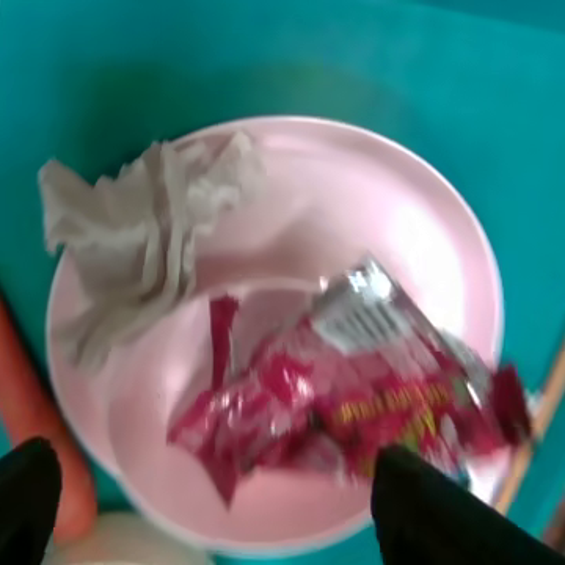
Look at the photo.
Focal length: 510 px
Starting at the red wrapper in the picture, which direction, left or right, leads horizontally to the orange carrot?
left

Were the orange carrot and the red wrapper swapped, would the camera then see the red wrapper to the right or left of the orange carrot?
left

